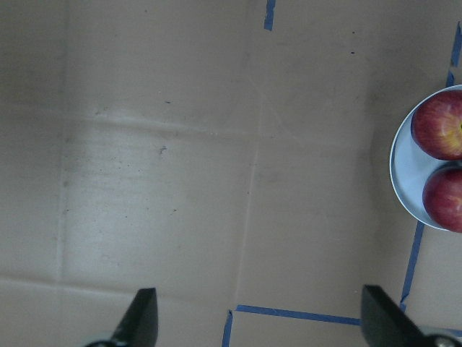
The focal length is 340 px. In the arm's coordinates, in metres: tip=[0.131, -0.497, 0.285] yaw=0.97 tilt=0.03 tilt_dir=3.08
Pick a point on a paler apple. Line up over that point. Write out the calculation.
Paler apple: pixel (437, 119)
Spot straight below the gripper: (245, 198)
Error right in the image ≈ 0.204 m
Error up in the image ≈ 0.094 m
Image right, in the arm's axes = (cos(yaw), sin(yaw)) = (cos(0.97), sin(0.97)) = (0.565, 0.825)
Image up, in the arm's axes = (-sin(yaw), cos(yaw)) = (-0.825, 0.565)
Move = error right * image right + error up * image up = 0.204 * (0.565, 0.825) + 0.094 * (-0.825, 0.565) = (0.038, 0.221) m
Target = tip + move = (0.131, -0.497) + (0.038, 0.221) = (0.169, -0.276) m
Length of the move = sqrt(0.038^2 + 0.221^2) = 0.224 m
Lined up already (within 0.02 m)? 0.224 >= 0.02, so no
